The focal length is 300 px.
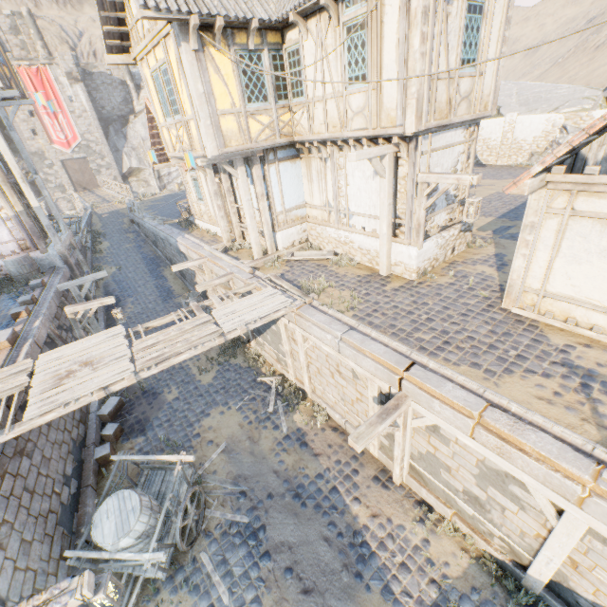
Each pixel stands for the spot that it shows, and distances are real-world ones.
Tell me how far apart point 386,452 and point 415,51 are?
9.24 metres

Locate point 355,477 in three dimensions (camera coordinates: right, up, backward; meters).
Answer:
(1.31, -4.41, -7.68)

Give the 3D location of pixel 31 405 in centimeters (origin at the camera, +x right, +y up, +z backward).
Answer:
(-559, -210, -625)

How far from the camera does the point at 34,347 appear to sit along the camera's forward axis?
29.0 ft

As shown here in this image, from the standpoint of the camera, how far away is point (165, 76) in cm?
899

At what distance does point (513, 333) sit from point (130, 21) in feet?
45.4

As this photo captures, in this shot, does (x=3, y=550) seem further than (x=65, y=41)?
No

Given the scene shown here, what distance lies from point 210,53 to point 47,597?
1111 centimetres

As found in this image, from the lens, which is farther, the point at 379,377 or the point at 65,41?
the point at 65,41

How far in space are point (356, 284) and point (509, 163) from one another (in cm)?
2061

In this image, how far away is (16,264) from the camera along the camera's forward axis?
41.9 ft

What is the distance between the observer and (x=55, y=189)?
1549 inches

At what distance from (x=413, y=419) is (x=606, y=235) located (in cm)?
490

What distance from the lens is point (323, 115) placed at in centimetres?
889

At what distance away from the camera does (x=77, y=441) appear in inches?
346

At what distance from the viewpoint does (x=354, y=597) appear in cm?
579

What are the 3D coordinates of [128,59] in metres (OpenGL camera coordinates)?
(-5.91, 8.24, -10.24)

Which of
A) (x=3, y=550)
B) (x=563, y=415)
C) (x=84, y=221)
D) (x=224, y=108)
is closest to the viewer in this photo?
(x=563, y=415)

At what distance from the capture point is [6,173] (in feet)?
45.1

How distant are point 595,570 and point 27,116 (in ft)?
179

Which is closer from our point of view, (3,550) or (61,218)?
(3,550)

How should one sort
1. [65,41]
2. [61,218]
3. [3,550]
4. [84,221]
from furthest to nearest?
[65,41] > [84,221] > [61,218] > [3,550]

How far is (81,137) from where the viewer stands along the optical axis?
3919 cm
